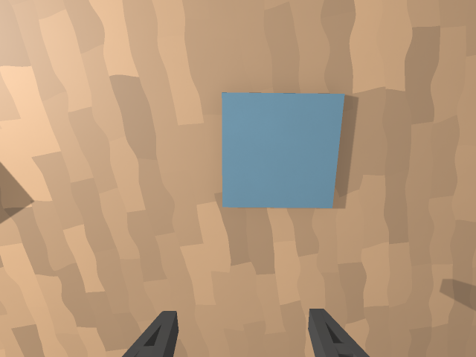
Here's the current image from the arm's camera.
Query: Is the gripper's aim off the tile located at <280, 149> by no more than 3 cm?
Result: No
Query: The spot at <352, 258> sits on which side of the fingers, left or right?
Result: Right
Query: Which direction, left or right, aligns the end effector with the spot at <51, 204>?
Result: Left
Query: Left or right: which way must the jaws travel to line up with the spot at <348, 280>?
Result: Right
